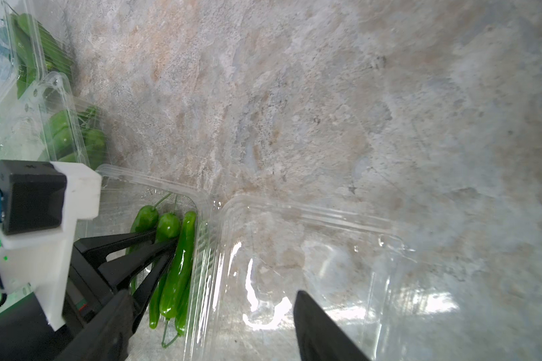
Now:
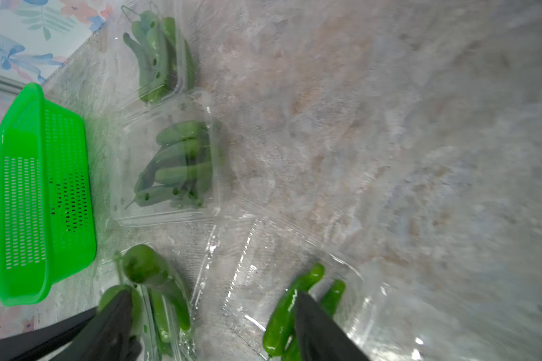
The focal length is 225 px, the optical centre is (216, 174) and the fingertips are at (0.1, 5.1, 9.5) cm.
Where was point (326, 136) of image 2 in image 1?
[183, 93]
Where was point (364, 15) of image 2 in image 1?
out of view
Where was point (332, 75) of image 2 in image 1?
[176, 36]
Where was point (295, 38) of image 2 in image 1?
[145, 11]
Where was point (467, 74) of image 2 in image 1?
[267, 5]
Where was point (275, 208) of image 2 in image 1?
[157, 175]
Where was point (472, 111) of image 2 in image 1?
[275, 37]
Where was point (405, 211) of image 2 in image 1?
[248, 140]
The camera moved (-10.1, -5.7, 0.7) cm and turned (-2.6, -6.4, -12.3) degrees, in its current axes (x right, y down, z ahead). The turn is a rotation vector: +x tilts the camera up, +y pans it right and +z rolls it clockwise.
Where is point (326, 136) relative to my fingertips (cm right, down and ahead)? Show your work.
In image 1: (183, 93)
Lens distortion: small
Without the rotation = (183, 93) rotated by (2.6, 6.4, 12.3) degrees = (227, 79)
Shift in x = 227 - 326 = -99 px
Pixels from centre = 227 - 216 = 11 px
Depth = (focal length · move right - pixels from centre · move ahead) / shift = (225 · (-10.1) - 11 · 0.7) / (-99) = (-2272.5 - 7.7) / (-99) = -2280.2 / (-99) = 23.0 cm
Right of the camera ≈ 11.3 cm
Down from the camera ≈ -3.6 cm
From the fingertips = (right, down, depth) - fingertips = (11.3, -3.6, 23.0) - (0.1, 5.1, 9.5) = (11.2, -8.7, 13.5) cm
If I closed now, would that point be between the fingertips? no
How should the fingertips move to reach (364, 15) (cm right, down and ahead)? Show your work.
In image 1: out of view, so can't triangulate
Estimated depth ≈ 21.3 cm
Right of the camera ≈ 14.1 cm
Down from the camera ≈ -14.1 cm
From the fingertips = (right, down, depth) - fingertips = (14.1, -14.1, 21.3) - (0.1, 5.1, 9.5) = (14.0, -19.2, 11.8) cm
If I closed now, would that point be between the fingertips? no
